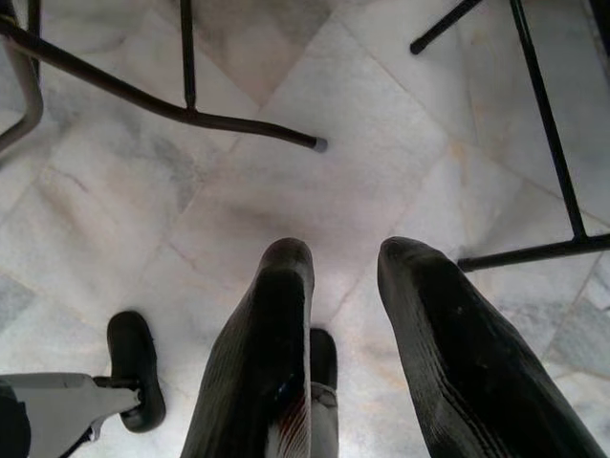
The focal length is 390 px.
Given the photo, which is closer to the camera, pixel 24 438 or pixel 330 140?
pixel 24 438

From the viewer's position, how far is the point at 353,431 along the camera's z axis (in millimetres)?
624

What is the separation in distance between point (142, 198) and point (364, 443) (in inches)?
22.20

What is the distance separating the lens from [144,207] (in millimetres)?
692

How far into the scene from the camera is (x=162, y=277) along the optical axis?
671mm

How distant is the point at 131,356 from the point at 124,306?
0.307 ft

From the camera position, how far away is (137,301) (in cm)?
66.7

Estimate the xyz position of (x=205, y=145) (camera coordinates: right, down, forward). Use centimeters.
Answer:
(-18.3, -15.2, 70.6)

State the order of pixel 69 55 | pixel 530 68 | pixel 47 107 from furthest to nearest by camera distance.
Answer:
1. pixel 47 107
2. pixel 530 68
3. pixel 69 55

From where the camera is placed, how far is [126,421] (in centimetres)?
59.7

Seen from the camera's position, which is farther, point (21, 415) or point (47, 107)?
point (47, 107)

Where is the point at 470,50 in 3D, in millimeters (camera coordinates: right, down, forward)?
(315, -339, 723)

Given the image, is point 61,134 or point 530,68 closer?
point 530,68

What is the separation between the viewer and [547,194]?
67.9 centimetres

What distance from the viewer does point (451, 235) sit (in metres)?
0.668

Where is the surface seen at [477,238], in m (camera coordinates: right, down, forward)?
(0.300, 0.017, 0.668)

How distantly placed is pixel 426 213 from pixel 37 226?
2.298ft

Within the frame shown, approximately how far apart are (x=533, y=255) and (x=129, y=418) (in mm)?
657

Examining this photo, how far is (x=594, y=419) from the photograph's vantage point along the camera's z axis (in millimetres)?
637

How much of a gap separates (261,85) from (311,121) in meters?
0.120

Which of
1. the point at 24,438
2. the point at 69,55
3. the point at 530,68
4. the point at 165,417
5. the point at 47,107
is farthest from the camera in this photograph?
the point at 47,107

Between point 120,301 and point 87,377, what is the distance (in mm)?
219

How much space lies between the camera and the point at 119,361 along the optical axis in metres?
0.611
